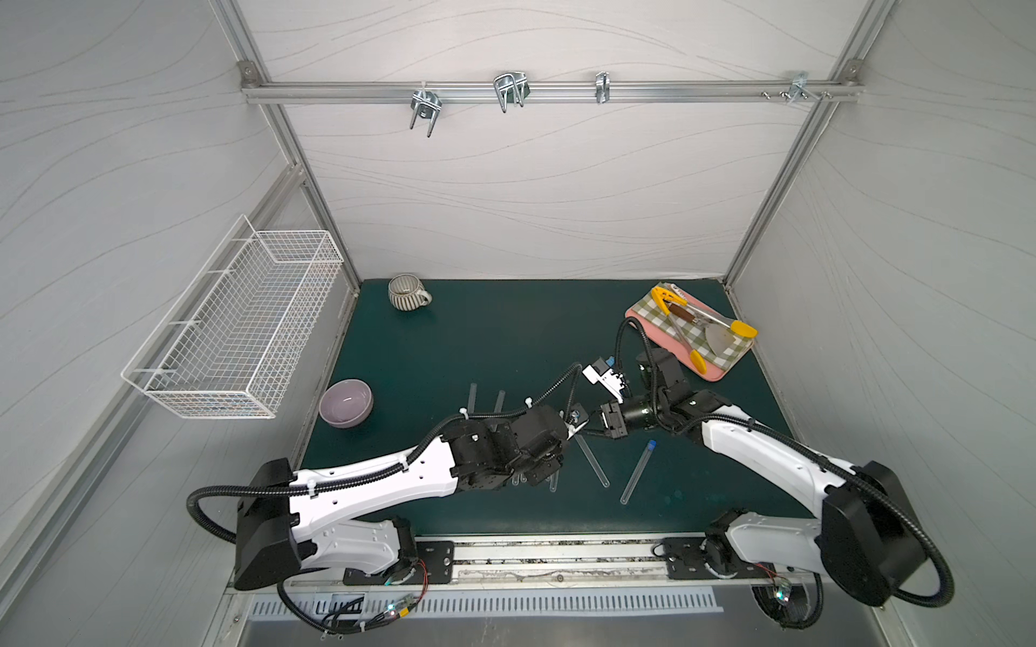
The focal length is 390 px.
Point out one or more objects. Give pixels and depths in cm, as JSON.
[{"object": "purple bowl", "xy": [348, 403], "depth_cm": 93.8}, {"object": "brown handled metal spatula", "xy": [720, 338], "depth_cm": 108.9}, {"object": "striped ceramic cup", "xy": [406, 290], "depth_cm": 119.6}, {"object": "yellow handled metal tongs", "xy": [666, 298], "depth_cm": 116.4}, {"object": "green white checkered cloth", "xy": [709, 337], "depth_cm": 107.6}, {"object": "white slotted cable duct", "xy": [699, 599], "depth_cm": 71.7}]
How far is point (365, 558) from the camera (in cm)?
58.0
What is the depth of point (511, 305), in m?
1.16
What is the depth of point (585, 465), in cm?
87.1
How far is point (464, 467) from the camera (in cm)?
48.6
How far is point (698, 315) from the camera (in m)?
1.15
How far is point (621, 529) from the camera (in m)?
0.79
